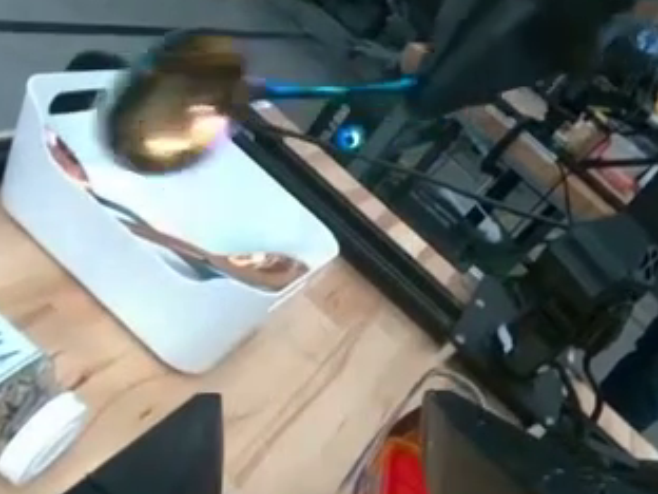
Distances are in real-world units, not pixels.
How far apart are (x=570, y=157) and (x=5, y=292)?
174.4 centimetres

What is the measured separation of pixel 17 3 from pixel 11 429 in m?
2.851

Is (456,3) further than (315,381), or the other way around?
(315,381)

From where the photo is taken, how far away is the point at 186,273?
1.551ft

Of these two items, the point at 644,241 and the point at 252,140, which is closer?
the point at 644,241

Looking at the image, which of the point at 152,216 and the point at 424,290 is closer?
the point at 152,216

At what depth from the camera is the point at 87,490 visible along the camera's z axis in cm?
6.7

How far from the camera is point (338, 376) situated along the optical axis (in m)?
0.510

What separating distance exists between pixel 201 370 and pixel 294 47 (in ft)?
14.537

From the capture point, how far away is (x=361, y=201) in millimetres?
801

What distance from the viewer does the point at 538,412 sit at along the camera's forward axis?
616mm

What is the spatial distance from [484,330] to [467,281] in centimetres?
13.4

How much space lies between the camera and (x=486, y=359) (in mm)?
631

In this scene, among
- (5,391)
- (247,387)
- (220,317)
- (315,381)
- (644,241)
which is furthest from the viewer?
(644,241)

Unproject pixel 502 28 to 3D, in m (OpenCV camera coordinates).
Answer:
(0.066, -0.084, 0.278)

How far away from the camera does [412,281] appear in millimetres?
692

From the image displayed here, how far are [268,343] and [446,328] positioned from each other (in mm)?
223

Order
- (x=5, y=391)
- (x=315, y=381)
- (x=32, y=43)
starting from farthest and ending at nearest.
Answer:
(x=32, y=43)
(x=315, y=381)
(x=5, y=391)

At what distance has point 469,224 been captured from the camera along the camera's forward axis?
3.209 m

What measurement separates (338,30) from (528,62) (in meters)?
5.165

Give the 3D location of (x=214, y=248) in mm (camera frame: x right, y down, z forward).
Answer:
(-87, 1, 511)

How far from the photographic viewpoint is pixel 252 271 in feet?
1.535

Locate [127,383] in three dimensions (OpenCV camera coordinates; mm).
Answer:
(-114, 77, 374)
